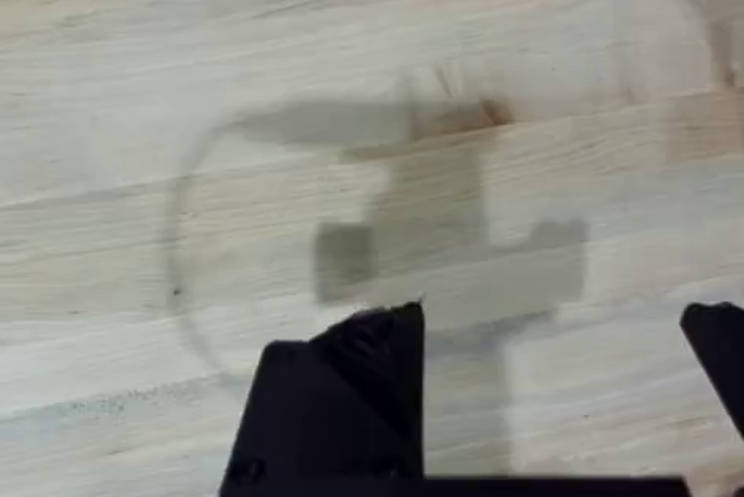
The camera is 0.405 metres above the table.
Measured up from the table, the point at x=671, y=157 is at 0.000 metres.
